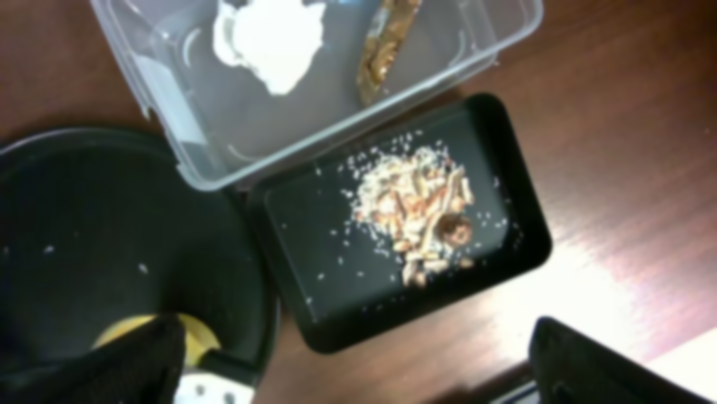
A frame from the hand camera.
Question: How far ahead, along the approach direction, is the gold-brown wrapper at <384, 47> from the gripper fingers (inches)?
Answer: Roughly 12.3 inches ahead of the tips.

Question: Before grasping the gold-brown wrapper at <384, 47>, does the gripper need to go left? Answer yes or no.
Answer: no

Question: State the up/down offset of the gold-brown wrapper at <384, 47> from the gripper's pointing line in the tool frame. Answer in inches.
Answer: Moving 2.4 inches up aligns it.

